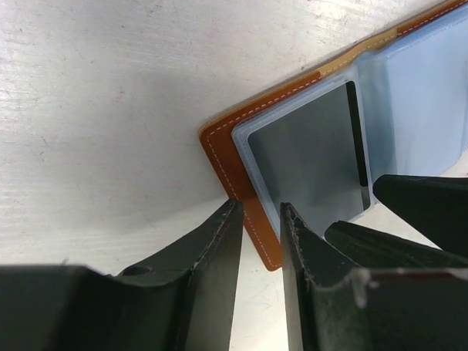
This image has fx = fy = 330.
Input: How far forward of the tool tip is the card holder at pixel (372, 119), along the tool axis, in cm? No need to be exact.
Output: 4 centimetres.
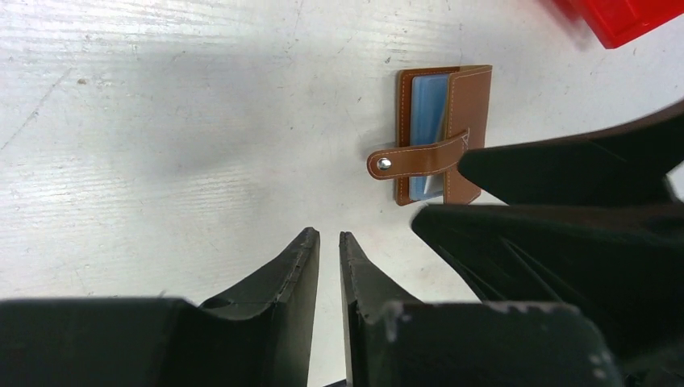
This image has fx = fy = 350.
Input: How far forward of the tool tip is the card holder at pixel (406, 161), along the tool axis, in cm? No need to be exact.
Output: 9 centimetres.
